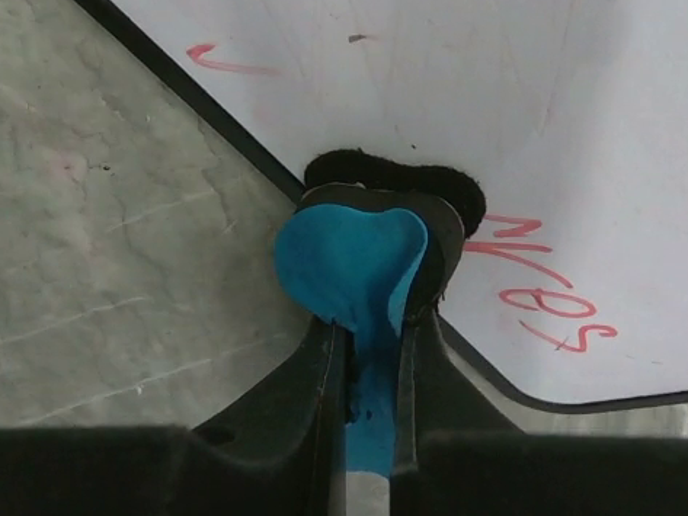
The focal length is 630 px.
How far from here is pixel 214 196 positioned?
144mm

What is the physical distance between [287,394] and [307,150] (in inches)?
2.61

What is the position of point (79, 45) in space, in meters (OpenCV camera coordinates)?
(-0.049, -0.040, 0.122)

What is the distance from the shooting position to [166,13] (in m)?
0.124

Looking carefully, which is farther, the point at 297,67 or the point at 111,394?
the point at 111,394

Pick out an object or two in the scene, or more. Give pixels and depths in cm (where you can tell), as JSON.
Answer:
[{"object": "board", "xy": [681, 85]}, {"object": "blue-and-black eraser", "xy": [354, 265], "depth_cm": 12.2}, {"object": "short red stroke", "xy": [200, 53], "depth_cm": 12.9}]

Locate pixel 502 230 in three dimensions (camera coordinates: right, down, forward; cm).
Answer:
(3.7, -0.6, 14.4)

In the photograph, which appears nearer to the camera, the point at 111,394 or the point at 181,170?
the point at 181,170

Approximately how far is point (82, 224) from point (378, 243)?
0.064m

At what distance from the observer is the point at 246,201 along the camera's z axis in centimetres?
14.6

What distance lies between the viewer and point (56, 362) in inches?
5.94

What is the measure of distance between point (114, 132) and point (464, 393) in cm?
8.7

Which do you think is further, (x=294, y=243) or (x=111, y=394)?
(x=111, y=394)

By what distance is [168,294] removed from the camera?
5.96 inches

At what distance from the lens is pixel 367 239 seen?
121 millimetres

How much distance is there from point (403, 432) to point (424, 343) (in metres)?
0.034

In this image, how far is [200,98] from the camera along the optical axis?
5.22 inches

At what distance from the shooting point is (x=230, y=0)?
0.410 feet
